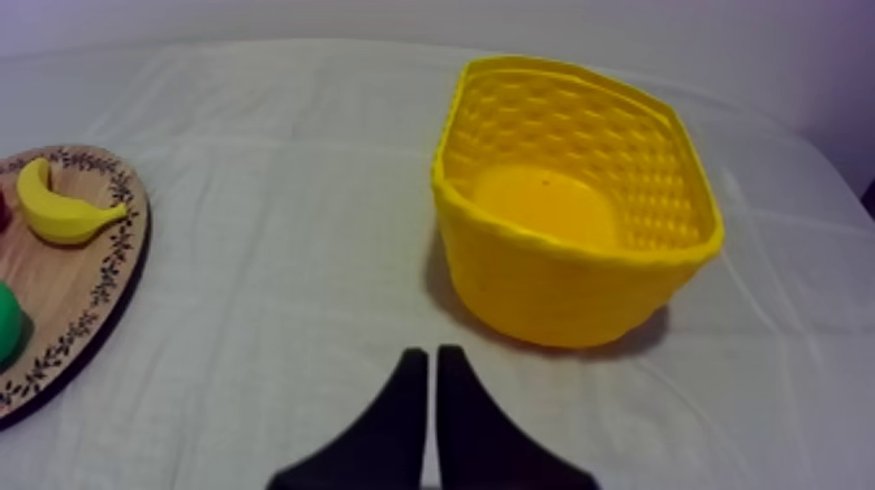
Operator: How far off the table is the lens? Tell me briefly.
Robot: The camera is at 26.4 cm.
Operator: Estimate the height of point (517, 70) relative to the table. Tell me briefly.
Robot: It's 9.3 cm up.
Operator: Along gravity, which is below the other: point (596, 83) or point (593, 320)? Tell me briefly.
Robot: Point (593, 320) is lower.
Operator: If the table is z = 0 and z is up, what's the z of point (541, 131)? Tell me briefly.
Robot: It's 3.8 cm up.
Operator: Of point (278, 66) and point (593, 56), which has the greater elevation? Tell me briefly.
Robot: It's point (593, 56).
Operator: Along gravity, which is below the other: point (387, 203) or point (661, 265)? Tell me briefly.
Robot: Point (387, 203) is lower.
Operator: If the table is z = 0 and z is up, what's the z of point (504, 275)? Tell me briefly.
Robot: Its height is 6.5 cm.
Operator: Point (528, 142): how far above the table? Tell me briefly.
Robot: It's 2.6 cm up.
